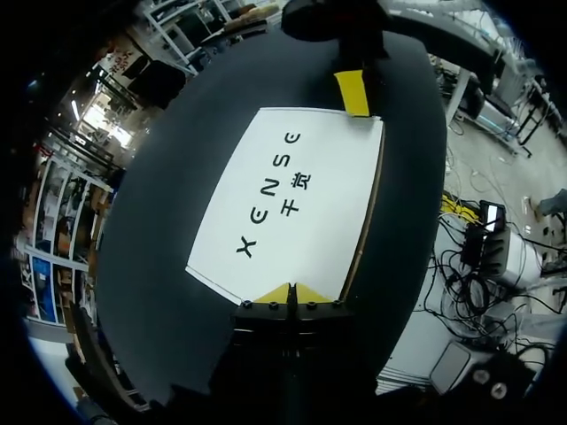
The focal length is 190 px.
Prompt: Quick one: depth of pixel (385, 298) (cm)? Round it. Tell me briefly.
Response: About 14 centimetres.

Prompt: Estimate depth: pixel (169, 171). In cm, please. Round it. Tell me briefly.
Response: 29 centimetres from the camera.

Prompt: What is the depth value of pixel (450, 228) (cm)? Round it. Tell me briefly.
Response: Close to 67 centimetres.

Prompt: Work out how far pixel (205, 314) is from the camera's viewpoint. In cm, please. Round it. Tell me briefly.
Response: Depth: 19 centimetres.

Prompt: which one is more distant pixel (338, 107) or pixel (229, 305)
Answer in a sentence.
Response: Pixel (338, 107) is the more distant one.

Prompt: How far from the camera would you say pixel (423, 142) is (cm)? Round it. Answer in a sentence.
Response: It's about 17 centimetres away.

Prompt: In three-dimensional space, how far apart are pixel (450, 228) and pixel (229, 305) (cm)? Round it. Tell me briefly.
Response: Roughly 98 centimetres.

